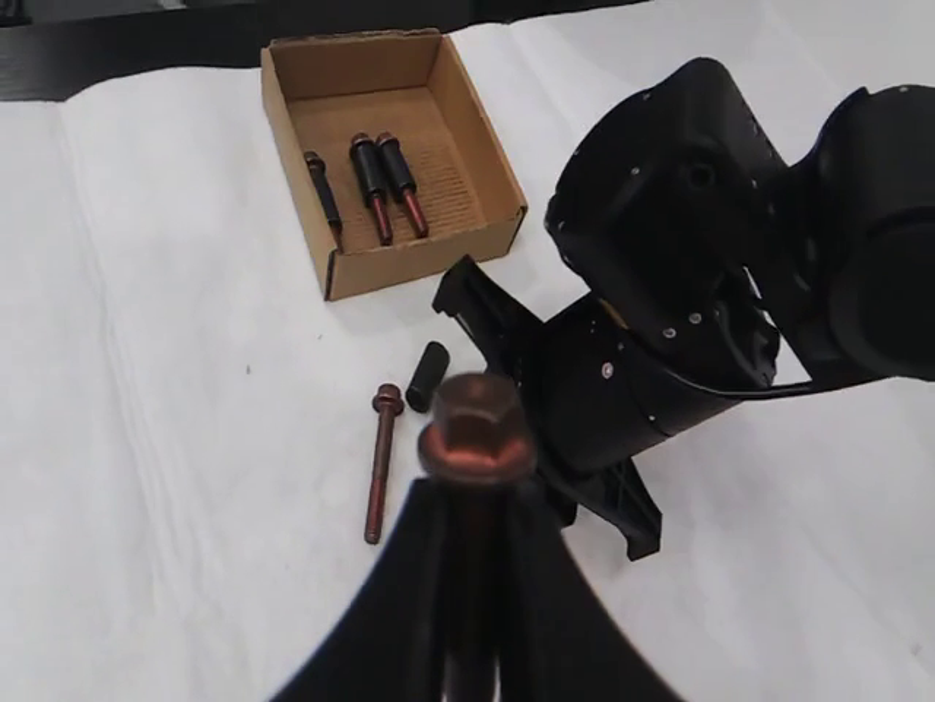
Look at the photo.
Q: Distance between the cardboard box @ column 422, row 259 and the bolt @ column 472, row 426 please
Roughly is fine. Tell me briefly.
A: Estimated: 0.31 m.
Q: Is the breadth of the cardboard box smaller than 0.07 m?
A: no
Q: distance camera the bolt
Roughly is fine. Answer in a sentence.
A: The bolt sits about 0.10 m away.
